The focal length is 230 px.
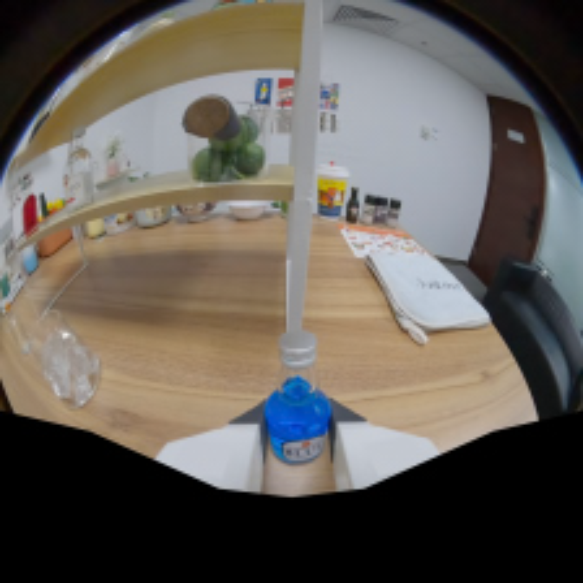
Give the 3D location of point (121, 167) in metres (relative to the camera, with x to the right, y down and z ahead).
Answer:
(-1.177, -0.866, 1.027)

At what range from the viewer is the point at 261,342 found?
23.6cm

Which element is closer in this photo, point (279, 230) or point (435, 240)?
point (279, 230)

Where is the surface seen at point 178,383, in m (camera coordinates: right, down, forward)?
(-0.107, 0.086, 0.183)

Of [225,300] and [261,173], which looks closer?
[261,173]

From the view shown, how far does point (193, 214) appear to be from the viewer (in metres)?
0.524

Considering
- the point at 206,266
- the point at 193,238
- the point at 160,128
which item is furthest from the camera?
the point at 160,128

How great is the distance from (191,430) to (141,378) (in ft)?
0.260

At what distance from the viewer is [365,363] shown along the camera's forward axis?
0.217m

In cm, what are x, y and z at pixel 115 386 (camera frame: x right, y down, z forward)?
(-17.9, 9.5, 16.3)

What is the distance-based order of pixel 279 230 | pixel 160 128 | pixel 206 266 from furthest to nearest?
pixel 160 128, pixel 279 230, pixel 206 266

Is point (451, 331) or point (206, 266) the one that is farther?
point (206, 266)

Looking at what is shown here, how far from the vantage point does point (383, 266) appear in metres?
0.343

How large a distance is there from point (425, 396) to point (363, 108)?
6.886 ft

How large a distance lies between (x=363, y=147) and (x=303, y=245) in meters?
1.977

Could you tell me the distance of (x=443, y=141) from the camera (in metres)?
1.446

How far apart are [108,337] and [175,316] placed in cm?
10.2

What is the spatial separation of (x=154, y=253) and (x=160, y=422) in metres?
0.357

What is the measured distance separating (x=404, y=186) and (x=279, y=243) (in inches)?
76.21

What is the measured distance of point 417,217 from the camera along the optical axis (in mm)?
1951

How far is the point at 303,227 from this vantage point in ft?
0.452

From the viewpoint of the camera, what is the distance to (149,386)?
17.4 cm

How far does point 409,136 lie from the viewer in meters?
1.474
